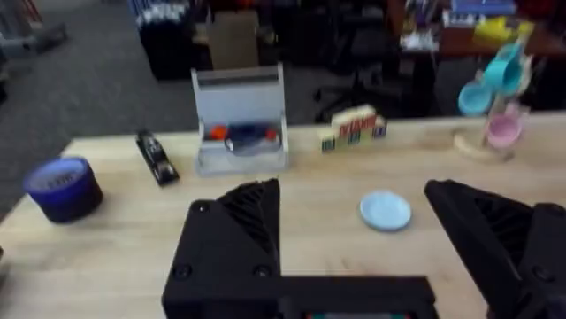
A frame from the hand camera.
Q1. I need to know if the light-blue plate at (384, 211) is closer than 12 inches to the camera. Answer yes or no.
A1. no

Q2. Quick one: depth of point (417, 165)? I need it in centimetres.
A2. 61.9 centimetres.

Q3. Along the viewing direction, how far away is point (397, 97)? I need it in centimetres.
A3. It's roughly 232.9 centimetres from the lens.

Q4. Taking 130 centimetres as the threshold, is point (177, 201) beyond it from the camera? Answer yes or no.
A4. no

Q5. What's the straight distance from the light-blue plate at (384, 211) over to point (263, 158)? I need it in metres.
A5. Straight line: 0.238 metres.

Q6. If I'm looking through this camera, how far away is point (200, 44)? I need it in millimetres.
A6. The depth is 3210 millimetres.

